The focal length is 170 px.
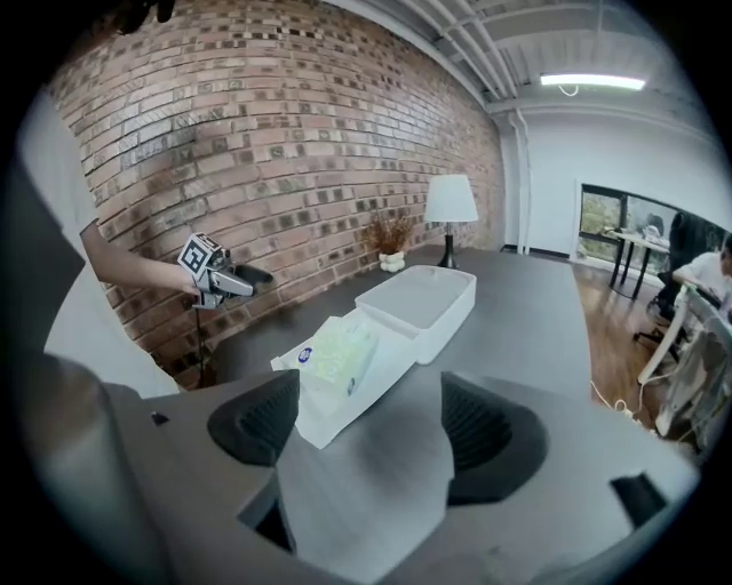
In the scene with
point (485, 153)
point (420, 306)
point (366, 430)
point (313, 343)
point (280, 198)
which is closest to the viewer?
point (366, 430)

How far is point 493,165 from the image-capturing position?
1783 mm

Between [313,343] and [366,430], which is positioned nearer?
[366,430]

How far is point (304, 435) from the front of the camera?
166 mm

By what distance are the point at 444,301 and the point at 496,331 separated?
0.491ft

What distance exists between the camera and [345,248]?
0.711 meters

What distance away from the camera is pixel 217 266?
0.280 metres

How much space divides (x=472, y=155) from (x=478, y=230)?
79.6 cm

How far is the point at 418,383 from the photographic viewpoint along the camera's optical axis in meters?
0.268

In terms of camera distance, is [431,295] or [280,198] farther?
[280,198]

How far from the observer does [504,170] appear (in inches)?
85.47

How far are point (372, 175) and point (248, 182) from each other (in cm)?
51.4

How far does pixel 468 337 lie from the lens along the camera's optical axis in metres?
0.334

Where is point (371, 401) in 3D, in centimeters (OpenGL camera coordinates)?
(0.4, -17.6, -24.1)

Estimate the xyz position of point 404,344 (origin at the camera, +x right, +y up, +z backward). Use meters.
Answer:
(0.071, -0.109, -0.328)

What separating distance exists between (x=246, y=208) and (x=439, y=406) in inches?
27.08

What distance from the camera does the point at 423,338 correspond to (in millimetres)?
276

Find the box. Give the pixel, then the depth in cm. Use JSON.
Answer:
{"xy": [419, 302], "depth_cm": 35.1}
